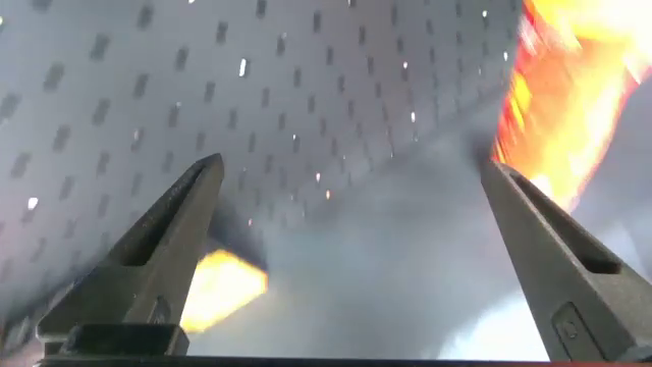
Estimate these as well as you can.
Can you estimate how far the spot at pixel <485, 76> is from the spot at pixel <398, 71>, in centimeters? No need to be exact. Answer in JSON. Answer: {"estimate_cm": 10}
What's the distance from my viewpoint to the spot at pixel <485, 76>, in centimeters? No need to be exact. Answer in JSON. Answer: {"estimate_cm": 30}
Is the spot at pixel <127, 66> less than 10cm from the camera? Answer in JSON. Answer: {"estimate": false}
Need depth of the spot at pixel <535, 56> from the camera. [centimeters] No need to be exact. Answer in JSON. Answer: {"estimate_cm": 16}
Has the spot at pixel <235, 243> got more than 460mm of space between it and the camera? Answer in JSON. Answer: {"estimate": false}
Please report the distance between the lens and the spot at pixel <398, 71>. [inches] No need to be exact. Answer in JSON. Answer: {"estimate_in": 10}
